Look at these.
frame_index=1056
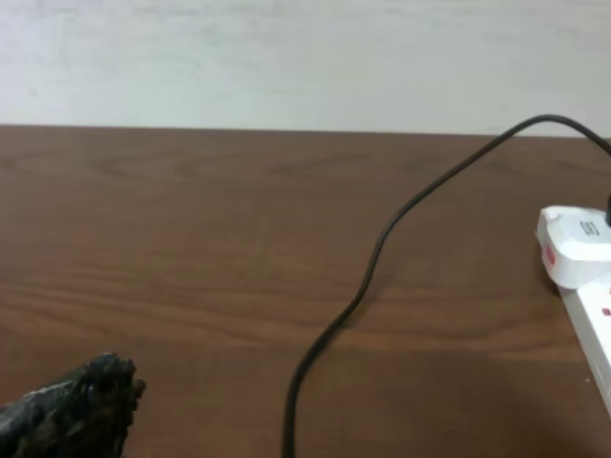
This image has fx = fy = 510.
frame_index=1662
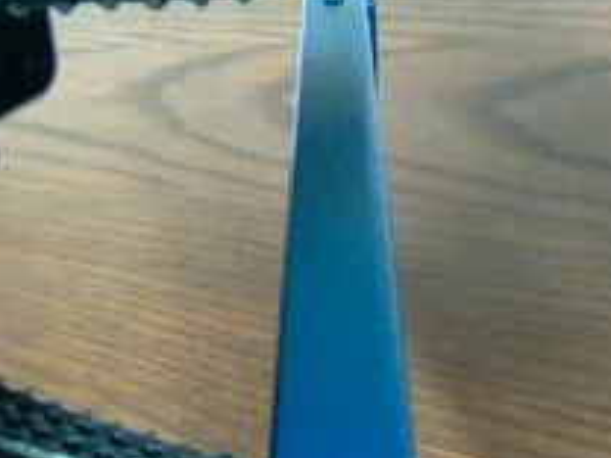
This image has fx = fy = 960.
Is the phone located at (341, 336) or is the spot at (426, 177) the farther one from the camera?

The spot at (426, 177)

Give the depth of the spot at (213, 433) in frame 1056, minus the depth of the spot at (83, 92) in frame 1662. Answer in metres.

-0.263 m

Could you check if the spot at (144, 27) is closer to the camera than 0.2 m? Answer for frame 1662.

No

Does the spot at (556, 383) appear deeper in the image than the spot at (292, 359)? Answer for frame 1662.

Yes

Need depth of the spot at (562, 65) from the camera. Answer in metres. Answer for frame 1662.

0.402 m

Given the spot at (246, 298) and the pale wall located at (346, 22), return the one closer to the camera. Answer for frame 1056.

The spot at (246, 298)

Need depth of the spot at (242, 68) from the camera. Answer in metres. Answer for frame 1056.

0.596 m

